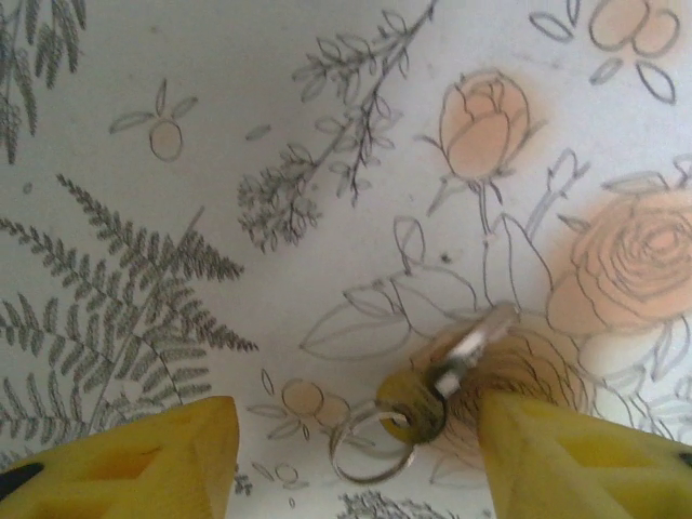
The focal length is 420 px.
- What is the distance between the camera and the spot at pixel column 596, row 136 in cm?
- 7.4 centimeters
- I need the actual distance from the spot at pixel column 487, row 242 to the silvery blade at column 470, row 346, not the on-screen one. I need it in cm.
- 2.3 centimeters
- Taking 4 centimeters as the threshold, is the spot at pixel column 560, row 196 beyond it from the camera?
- yep
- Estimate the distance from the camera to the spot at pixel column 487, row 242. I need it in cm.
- 8.3 centimeters
